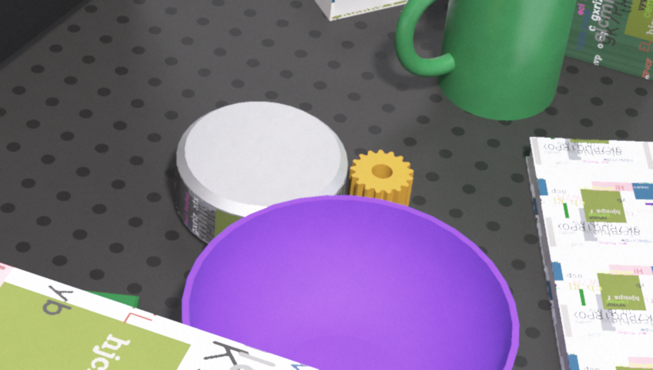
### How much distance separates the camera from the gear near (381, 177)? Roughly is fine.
35in

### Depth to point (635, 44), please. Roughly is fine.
38in

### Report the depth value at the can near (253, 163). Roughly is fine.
33in

